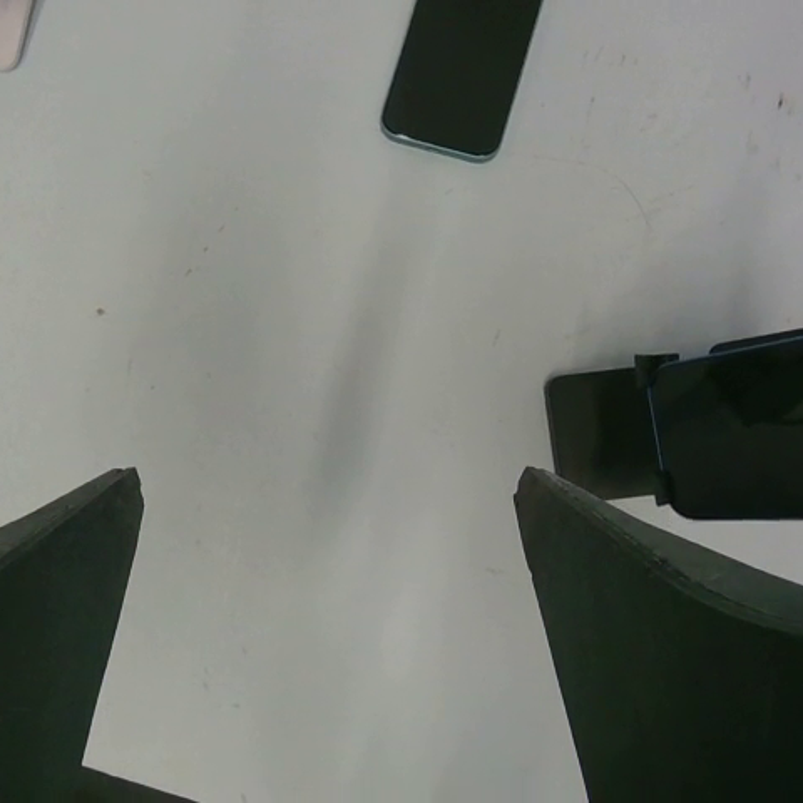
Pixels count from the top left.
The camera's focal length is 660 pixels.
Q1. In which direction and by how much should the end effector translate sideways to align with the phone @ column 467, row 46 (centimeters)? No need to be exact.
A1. right: 8 centimeters

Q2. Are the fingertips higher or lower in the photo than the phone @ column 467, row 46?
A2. lower

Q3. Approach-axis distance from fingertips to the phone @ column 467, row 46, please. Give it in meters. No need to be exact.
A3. 0.31 meters

